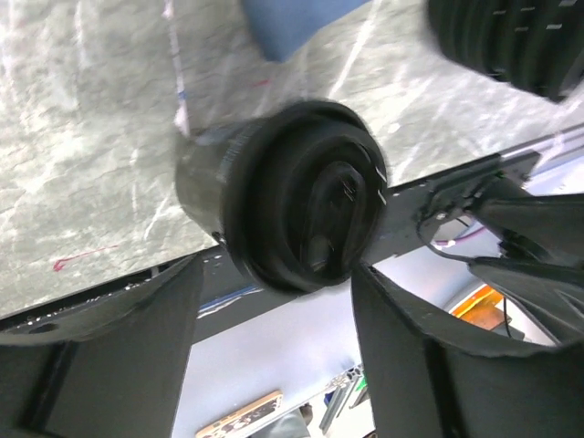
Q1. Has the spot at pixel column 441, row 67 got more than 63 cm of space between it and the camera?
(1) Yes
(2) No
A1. 2

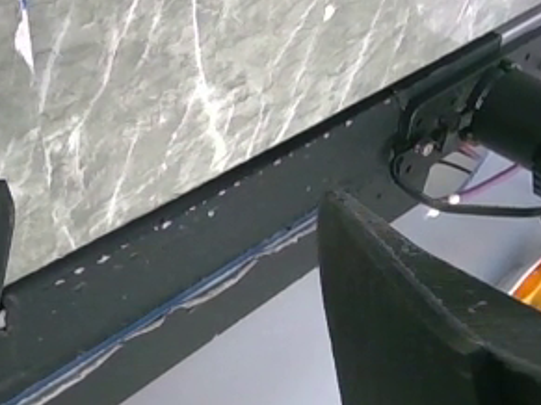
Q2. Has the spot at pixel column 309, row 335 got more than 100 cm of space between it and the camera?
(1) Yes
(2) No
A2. 2

